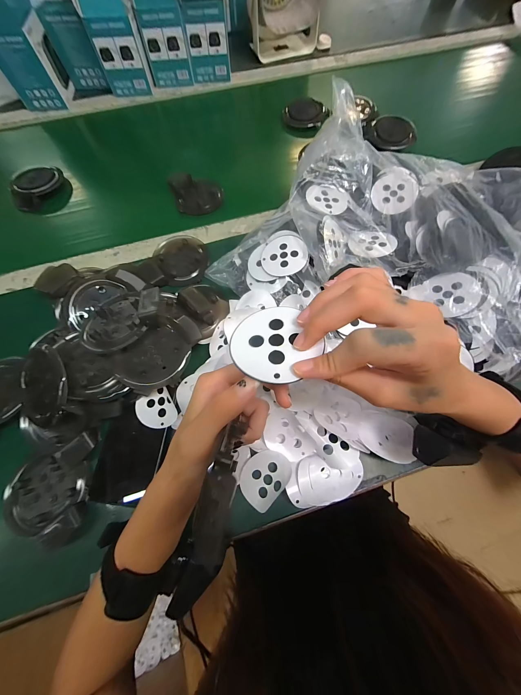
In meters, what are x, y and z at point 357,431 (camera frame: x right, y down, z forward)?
(0.112, 0.098, 0.278)

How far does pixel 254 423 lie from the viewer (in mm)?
200

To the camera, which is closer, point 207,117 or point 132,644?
point 132,644

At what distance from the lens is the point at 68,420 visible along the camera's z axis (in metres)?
0.256

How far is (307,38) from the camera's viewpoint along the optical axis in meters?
0.590

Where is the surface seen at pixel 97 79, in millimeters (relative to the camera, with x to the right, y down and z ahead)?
(-357, -590, 526)

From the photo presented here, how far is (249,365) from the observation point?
0.151 metres

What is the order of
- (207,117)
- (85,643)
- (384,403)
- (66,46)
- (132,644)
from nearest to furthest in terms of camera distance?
(384,403)
(85,643)
(132,644)
(66,46)
(207,117)

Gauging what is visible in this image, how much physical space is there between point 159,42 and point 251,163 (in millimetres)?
325

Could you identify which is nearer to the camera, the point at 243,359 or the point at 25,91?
the point at 243,359

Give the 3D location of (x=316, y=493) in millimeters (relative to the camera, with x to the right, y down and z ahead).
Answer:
(60, 156, 255)

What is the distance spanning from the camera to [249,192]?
0.820m

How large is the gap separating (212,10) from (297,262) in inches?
22.42

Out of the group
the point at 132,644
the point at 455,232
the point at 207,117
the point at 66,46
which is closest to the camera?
the point at 132,644

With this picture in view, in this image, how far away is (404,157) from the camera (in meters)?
0.369

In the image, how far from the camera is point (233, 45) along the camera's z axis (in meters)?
0.628

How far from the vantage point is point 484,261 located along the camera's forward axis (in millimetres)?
289

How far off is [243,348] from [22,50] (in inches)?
28.97

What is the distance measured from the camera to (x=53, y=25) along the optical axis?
457 millimetres

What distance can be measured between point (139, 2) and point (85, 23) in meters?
0.104

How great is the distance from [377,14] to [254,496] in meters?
1.187

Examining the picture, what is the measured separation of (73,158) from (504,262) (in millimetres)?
894
